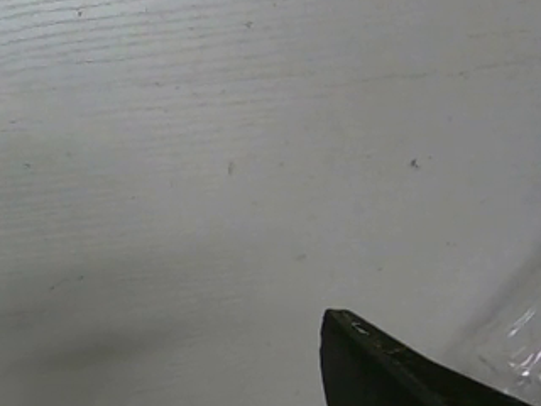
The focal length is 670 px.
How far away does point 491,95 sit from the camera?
339 millimetres

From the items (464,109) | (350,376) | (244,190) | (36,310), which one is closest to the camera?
(350,376)

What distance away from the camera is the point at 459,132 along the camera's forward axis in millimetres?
336

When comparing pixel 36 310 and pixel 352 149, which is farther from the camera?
pixel 352 149

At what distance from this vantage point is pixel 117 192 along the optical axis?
0.287 meters

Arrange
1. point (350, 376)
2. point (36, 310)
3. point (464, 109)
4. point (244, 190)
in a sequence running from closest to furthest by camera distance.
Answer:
1. point (350, 376)
2. point (36, 310)
3. point (244, 190)
4. point (464, 109)

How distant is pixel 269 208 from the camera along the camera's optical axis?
31.1cm

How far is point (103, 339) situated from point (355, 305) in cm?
12.3

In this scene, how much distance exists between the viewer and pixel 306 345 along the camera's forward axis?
12.80 inches

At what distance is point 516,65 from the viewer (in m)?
0.341

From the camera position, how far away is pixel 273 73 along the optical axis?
0.995 ft

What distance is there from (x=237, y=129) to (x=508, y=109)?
0.134 metres

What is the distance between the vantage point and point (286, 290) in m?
0.318

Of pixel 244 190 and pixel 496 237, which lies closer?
pixel 244 190

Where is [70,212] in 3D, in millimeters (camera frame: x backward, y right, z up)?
(-281, -87, -4)

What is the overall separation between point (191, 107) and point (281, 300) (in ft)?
0.326

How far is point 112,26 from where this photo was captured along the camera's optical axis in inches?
10.96

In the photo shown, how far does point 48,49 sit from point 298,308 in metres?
0.164

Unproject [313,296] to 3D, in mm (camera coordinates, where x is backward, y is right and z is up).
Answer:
(-323, 20, -45)

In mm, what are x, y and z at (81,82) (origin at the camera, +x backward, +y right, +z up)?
(-277, -80, 52)

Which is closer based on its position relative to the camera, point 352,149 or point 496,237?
point 352,149

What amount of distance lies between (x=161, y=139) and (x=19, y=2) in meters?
0.082

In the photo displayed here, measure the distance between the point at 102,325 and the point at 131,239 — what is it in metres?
0.042
